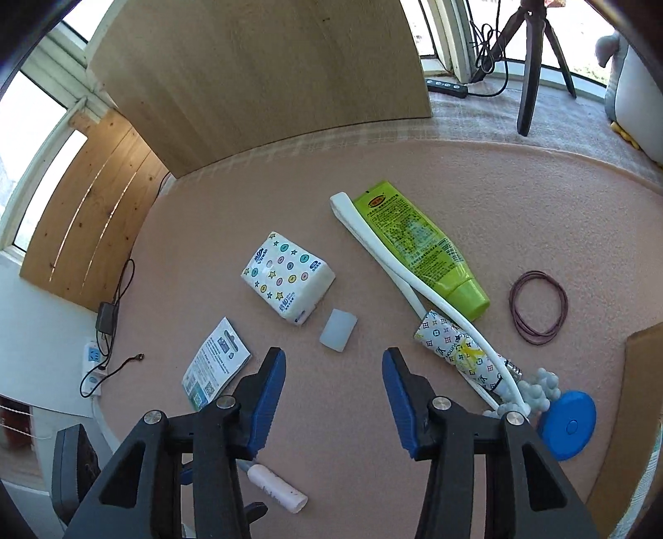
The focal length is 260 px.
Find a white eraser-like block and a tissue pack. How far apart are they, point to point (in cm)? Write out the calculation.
White eraser-like block: at (337, 330), depth ≈ 18.7 cm
Tissue pack: at (288, 275), depth ≈ 20.1 cm
Difference across the image ≈ 5.6 cm
Depth difference = 20.1 - 18.7 = 1.4 cm
Distance = √(difference across the image² + depth difference²) = √(5.6² + 1.4²) = 5.8 cm
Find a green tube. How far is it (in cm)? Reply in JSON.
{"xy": [417, 248], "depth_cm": 18.3}
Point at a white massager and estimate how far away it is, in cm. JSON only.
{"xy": [442, 304], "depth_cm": 13.5}
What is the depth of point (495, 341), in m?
0.148
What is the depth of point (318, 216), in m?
0.249
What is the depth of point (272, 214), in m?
0.280
